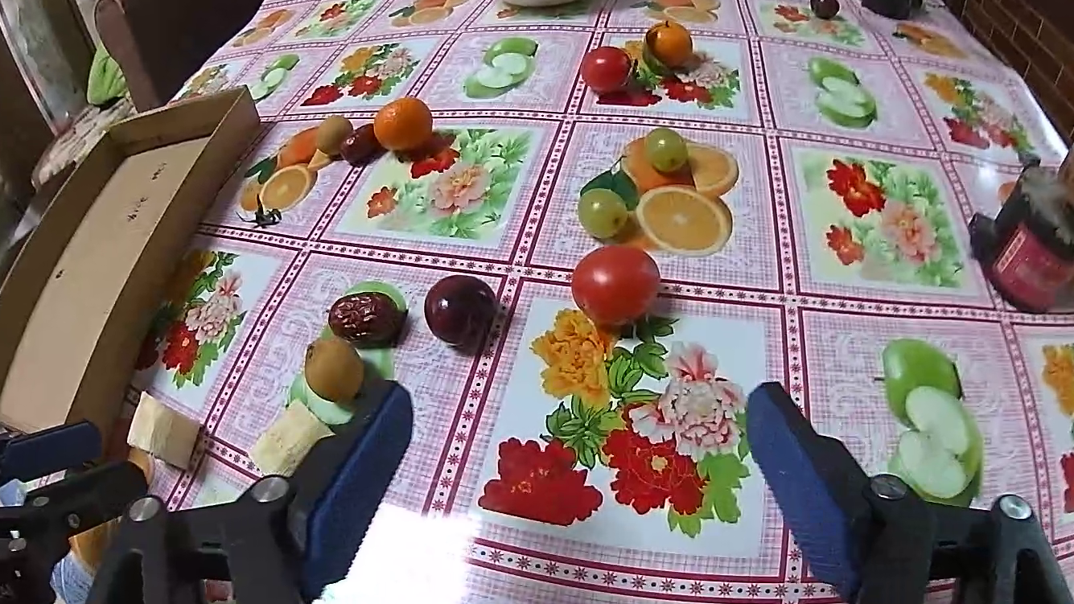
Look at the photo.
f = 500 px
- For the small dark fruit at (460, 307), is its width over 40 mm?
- Nope
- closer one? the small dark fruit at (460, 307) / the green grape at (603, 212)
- The small dark fruit
